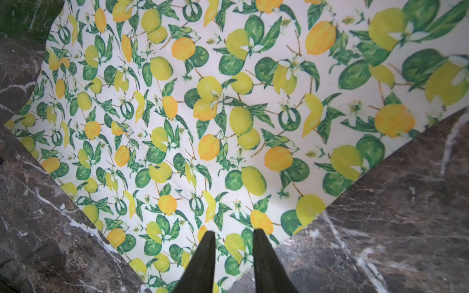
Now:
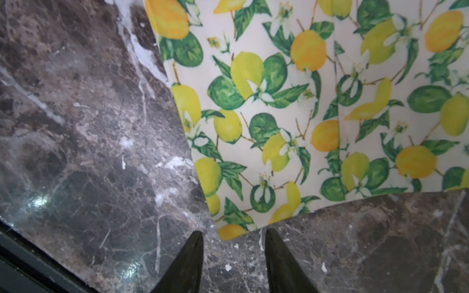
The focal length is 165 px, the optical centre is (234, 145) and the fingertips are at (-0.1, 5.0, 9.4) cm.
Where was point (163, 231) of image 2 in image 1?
out of view
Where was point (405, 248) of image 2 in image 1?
[314, 276]
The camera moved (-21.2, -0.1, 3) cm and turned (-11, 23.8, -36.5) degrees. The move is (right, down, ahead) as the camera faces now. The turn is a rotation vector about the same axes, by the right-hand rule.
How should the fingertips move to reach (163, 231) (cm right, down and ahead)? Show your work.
In image 1: out of view, so can't triangulate
Estimated depth ≈ 12.5 cm
Right of the camera ≈ -5.4 cm
Down from the camera ≈ 6.2 cm
Offset = (right, down, depth) − fingertips = (-5.4, 6.2, 12.5) − (-0.1, 5.0, 9.4) = (-5.3, 1.2, 3.1) cm
If I closed now, would that point be between the fingertips? no
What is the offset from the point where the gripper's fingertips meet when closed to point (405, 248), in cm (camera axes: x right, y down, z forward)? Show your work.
In image 1: (314, 276)
Lens distortion: small
Corrected for the turn = (314, 276) rotated by (11, -23.8, 36.5) degrees = (169, 230)
Shift in x = 169 − 405 = -236 px
Pixels from centre = 169 − 234 = -65 px
Depth = (focal length × move right − pixels from centre × move ahead) / shift = (165 × (-21.2) − (-65) × 3) / (-236) = (-3498 − (-195)) / (-236) = -3303 / (-236) = 14.0 cm
Right of the camera ≈ 14.6 cm
Down from the camera ≈ 8.3 cm
Offset = (right, down, depth) − fingertips = (14.6, 8.3, 14.0) − (-0.1, 5.0, 9.4) = (14.7, 3.3, 4.6) cm
If I closed now, would that point be between the fingertips? no
